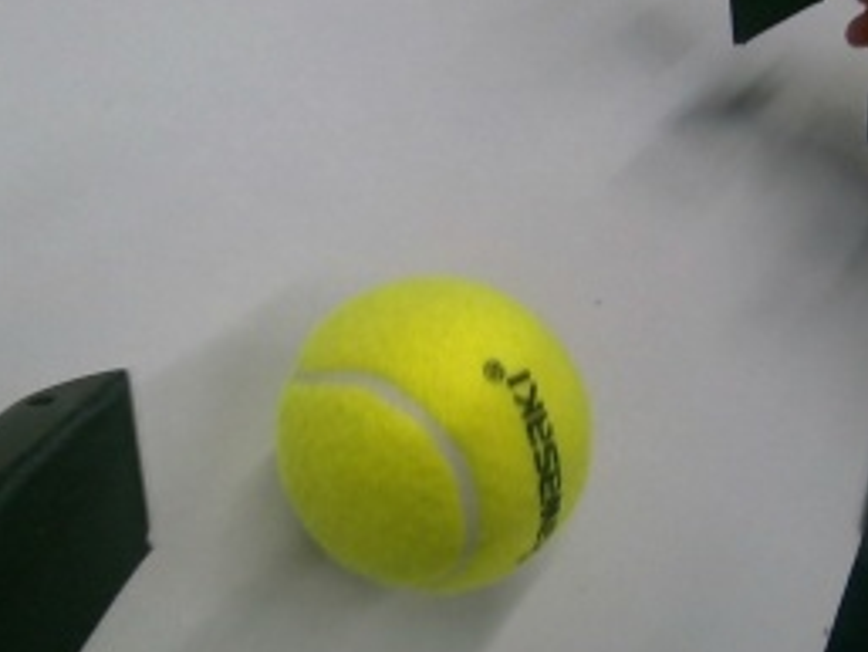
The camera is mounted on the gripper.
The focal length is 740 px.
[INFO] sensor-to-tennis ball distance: 5.0 inches
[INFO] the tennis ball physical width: 2.4 inches
